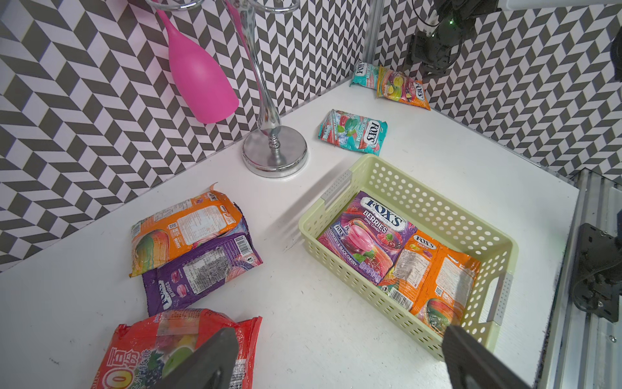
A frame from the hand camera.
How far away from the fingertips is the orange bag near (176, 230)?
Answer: approximately 34.9 cm
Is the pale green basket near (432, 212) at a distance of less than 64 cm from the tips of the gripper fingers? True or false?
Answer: true
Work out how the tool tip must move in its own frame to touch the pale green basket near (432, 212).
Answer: right 19.3 cm / down 10.1 cm / forward 29.2 cm
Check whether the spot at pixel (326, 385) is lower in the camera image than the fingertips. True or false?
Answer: true
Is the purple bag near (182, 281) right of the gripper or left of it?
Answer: left
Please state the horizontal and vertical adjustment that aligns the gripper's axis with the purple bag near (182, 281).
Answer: left 22.3 cm / down 15.7 cm
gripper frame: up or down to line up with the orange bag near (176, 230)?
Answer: down
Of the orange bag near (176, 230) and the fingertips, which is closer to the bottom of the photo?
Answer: the fingertips
